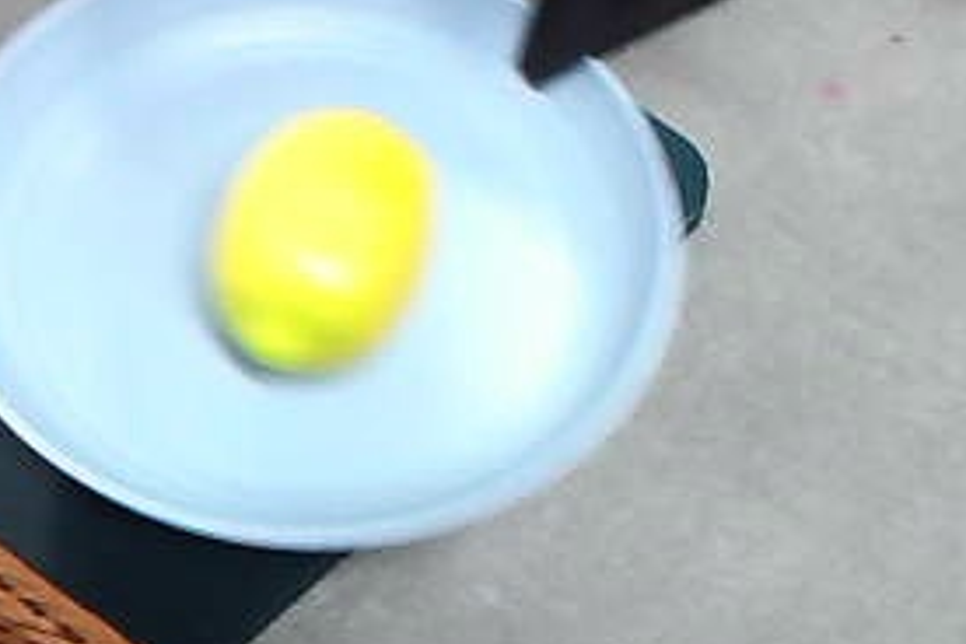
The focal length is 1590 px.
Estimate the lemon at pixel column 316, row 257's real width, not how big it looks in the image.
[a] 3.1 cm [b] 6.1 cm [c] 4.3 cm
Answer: [b]
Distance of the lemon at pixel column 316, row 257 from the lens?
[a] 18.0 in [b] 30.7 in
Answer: [a]
